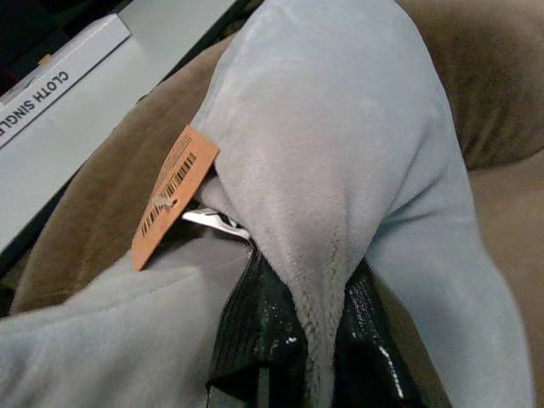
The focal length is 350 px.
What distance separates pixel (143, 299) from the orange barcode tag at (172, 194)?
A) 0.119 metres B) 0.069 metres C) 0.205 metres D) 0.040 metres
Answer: D)
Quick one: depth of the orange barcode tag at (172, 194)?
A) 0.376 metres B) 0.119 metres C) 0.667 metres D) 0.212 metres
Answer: B)
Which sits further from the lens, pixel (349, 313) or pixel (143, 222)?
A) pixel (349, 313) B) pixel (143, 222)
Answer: B)
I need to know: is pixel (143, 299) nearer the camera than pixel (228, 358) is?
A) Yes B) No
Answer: B)
